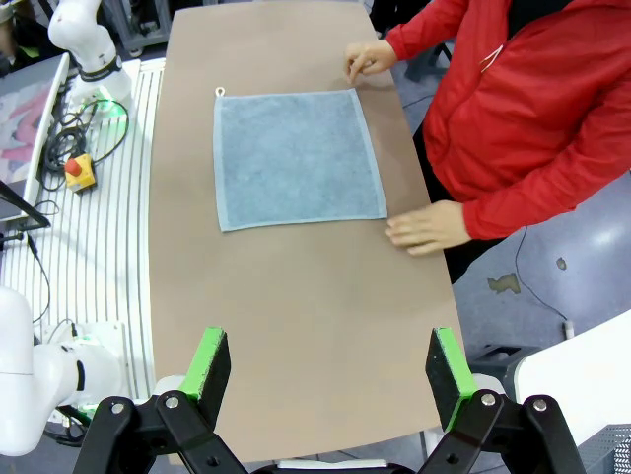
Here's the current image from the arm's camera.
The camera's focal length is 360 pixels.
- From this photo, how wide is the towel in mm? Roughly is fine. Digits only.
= 354
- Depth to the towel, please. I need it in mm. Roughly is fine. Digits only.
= 754
